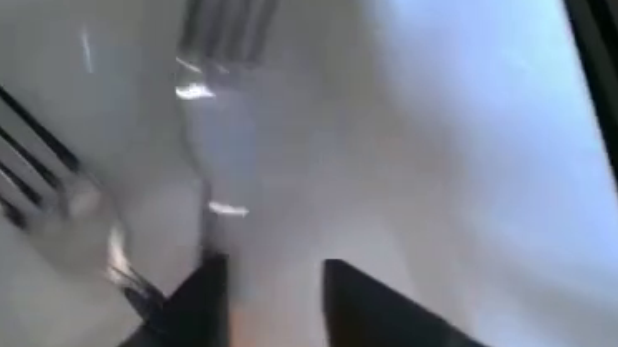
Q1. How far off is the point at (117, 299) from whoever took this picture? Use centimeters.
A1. 14.4 cm

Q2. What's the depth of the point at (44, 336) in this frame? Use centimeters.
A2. 14.0 cm

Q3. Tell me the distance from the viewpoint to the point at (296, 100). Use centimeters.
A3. 15.2 cm

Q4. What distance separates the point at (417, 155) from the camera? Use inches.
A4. 6.5 in

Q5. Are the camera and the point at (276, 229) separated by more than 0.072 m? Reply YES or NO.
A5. YES

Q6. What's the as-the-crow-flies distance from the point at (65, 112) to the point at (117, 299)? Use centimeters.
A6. 5.3 cm

